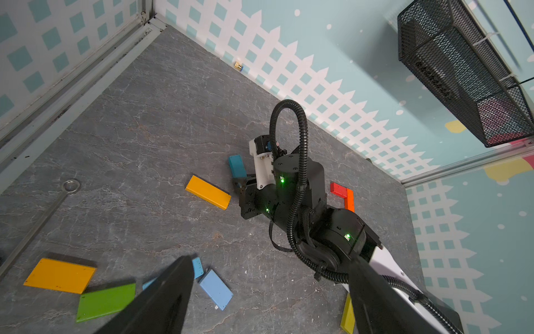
**Left of the end effector or right of it, where's the green block at <106, 302>?**
Aligning the TCP with the green block at <106, 302> requires a shift to the left.

**how far forward along the tool axis is the green block at <106, 302> relative to the finger tips
Roughly is fine.**
The axial distance from the jaws to the green block at <106, 302> is 86 mm.

